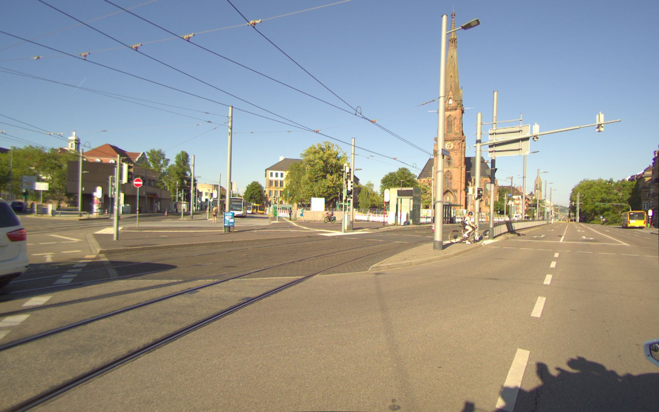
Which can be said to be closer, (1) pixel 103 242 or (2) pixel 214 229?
(1) pixel 103 242

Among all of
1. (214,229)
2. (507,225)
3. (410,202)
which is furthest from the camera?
(410,202)

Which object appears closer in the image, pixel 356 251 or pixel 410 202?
pixel 356 251

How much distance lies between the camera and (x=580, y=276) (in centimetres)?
810

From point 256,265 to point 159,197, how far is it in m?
69.3

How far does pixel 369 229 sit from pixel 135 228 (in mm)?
15740

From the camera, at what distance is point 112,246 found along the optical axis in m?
11.3

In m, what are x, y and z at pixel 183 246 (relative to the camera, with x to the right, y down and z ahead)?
(-5.66, 1.38, 12.86)

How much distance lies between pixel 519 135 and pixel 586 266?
10.3m

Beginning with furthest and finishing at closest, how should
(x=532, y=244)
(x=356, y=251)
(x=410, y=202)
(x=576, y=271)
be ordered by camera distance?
(x=410, y=202)
(x=532, y=244)
(x=356, y=251)
(x=576, y=271)

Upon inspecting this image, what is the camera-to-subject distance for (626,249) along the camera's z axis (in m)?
13.9

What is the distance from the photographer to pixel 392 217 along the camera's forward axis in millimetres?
39238

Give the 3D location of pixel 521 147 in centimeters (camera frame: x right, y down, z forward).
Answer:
(1019, -317, 1813)

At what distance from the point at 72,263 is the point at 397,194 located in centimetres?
2949

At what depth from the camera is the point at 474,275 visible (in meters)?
8.00

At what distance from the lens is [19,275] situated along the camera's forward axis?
5.54 meters

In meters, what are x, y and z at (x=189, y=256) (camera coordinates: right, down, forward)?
(-4.38, 1.42, 10.39)

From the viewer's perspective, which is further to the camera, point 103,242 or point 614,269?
point 103,242

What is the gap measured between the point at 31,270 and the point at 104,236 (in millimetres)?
10768

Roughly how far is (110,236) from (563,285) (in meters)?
17.0

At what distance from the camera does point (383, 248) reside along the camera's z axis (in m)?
13.8

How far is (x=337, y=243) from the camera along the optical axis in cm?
1526

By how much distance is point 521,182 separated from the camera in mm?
38111
